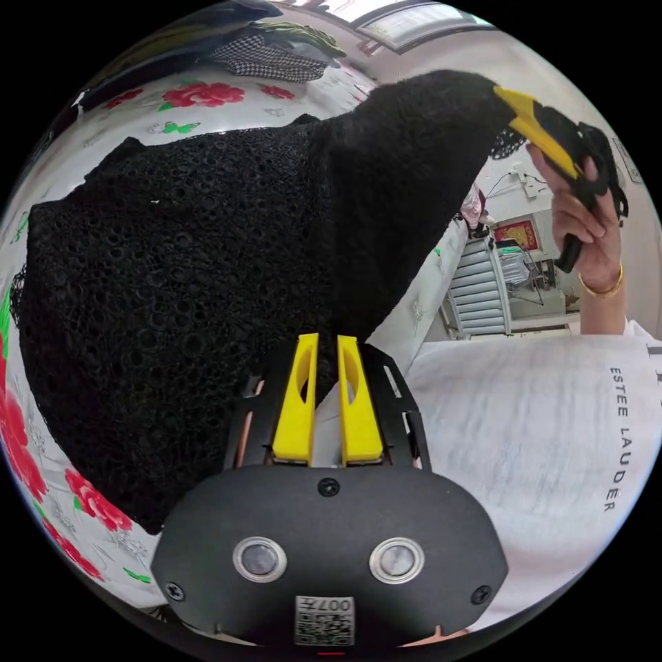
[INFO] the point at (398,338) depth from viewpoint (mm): 277
